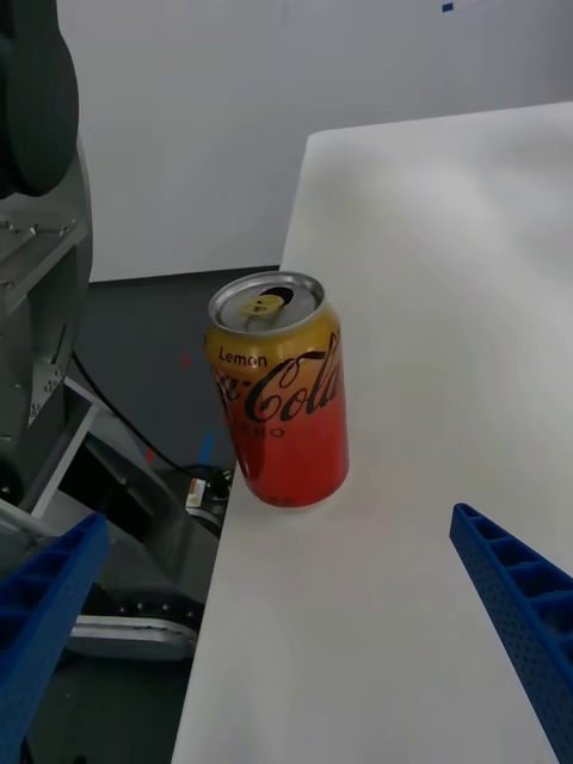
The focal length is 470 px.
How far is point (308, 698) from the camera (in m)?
0.205
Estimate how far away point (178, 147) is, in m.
1.745
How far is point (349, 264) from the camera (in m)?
0.497
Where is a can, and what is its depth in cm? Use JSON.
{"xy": [275, 359], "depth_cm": 21.1}
